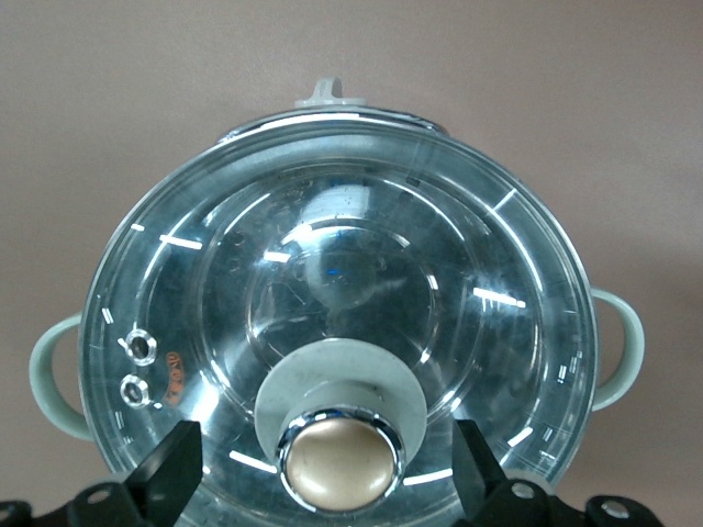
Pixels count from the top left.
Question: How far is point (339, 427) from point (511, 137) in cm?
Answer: 25.6cm.

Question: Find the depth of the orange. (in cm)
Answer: I can't answer that: there isn't an orange in the photo.

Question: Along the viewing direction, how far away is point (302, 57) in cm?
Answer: 29.3cm.

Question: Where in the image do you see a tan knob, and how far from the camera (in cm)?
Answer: (338, 463), 13.8cm

